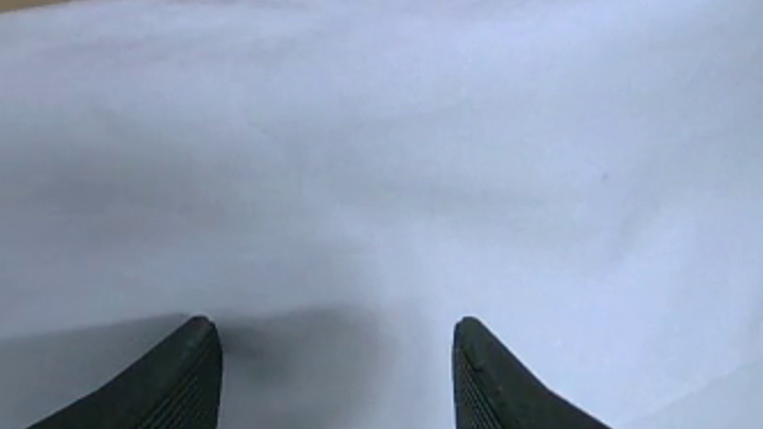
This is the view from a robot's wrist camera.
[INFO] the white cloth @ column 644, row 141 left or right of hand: Right
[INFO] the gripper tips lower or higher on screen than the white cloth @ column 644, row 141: Lower
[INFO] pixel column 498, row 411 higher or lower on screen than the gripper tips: Lower
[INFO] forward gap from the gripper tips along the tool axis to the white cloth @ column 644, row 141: 2.0 inches
